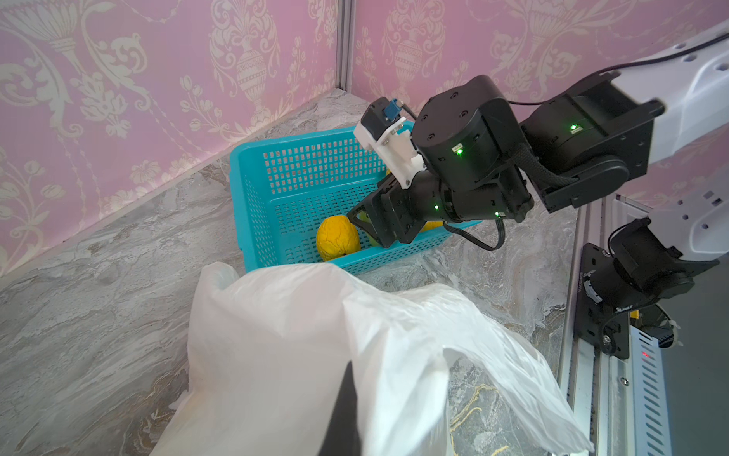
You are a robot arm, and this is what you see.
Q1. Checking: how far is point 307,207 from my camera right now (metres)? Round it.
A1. Maybe 0.50 m.

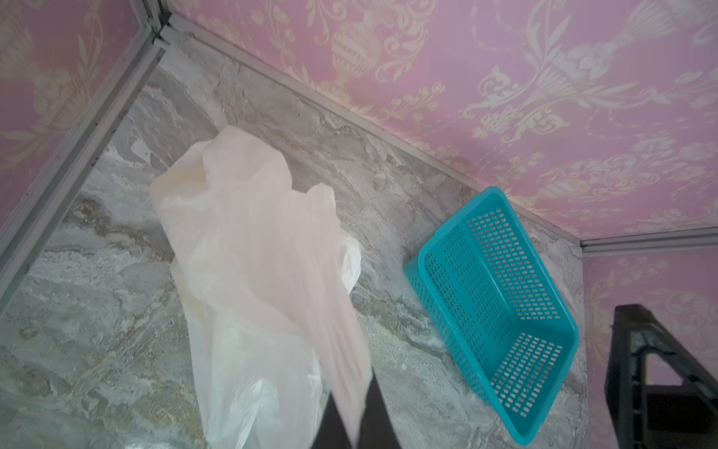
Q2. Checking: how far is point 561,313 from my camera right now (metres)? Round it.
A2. Maybe 0.52 m.

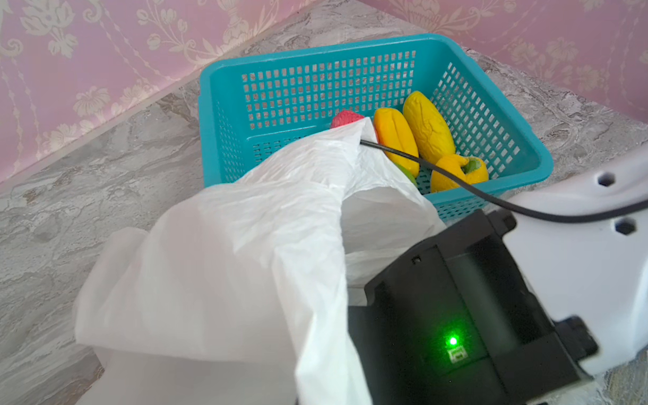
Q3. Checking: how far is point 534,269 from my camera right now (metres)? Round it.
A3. Maybe 0.14 m.

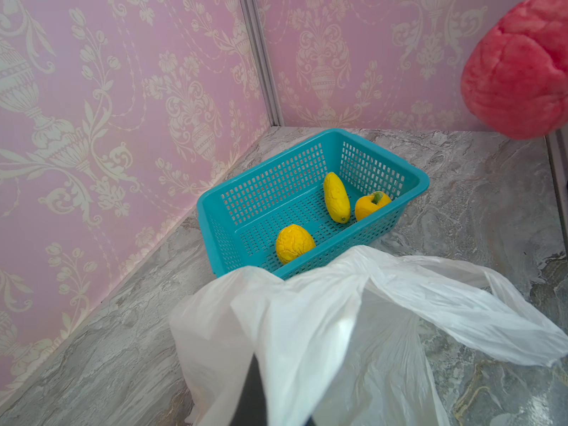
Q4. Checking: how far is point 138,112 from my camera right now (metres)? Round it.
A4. Maybe 0.51 m.

